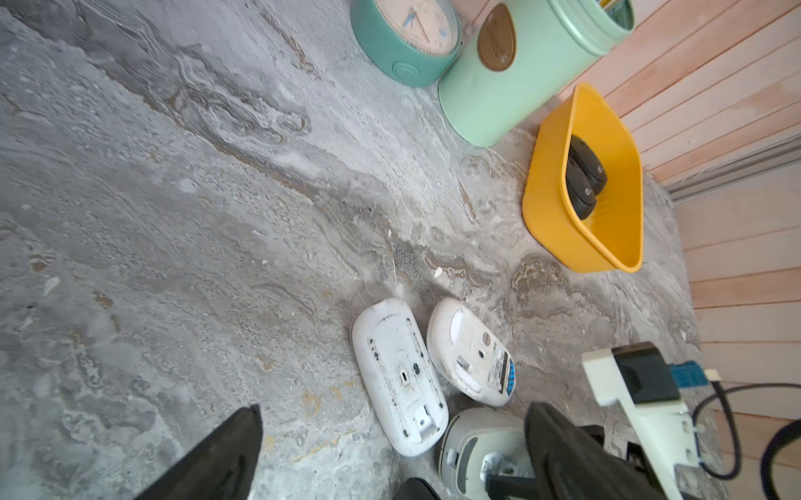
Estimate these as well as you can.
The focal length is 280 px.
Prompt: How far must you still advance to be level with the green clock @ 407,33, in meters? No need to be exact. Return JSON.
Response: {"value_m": 0.28}

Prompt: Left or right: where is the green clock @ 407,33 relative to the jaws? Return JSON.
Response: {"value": "right"}

